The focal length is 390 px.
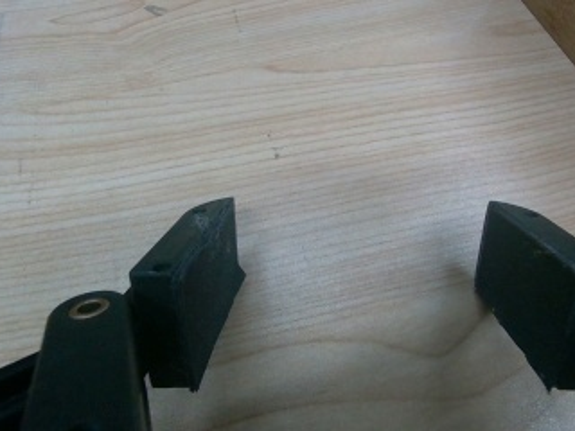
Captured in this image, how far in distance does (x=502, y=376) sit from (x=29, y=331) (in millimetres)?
119

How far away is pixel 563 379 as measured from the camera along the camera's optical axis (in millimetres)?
64

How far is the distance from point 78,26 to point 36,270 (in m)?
0.10

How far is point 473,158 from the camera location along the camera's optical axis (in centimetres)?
11.9

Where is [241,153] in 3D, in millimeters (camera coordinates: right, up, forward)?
(-14, 20, 127)

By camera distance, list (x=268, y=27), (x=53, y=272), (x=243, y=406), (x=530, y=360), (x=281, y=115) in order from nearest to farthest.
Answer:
(x=530, y=360)
(x=243, y=406)
(x=53, y=272)
(x=281, y=115)
(x=268, y=27)

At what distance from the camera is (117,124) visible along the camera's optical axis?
0.449 ft

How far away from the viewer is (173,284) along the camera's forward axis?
6.5 centimetres

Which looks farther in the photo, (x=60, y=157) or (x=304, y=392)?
(x=60, y=157)

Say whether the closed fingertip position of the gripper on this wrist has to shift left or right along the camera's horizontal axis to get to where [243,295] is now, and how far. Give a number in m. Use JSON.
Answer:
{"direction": "left", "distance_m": 0.032}

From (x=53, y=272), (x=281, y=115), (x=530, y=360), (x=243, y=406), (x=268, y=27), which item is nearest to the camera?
(x=530, y=360)

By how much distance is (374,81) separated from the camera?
0.14 meters

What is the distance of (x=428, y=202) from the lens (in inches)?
4.44

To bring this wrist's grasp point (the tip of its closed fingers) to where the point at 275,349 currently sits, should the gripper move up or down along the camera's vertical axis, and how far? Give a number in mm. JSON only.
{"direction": "down", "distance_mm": 26}

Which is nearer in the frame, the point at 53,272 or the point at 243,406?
the point at 243,406

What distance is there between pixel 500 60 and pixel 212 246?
12.8 centimetres

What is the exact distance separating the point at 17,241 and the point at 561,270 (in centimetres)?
13.6

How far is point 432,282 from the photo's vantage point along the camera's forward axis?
101 millimetres

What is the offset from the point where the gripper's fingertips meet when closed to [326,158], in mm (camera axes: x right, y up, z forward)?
(-8, 25, 11)

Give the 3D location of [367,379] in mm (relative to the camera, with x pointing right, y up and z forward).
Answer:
(19, -39, 92)

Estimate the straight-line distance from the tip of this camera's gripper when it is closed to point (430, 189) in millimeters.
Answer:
28

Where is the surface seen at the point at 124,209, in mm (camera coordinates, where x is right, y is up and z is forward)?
(-48, 2, 121)

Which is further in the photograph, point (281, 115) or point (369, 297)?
point (281, 115)

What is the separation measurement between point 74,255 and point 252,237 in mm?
50

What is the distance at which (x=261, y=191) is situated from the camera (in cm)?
12.0

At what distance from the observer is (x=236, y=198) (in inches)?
4.69

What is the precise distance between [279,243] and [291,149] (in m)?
0.03
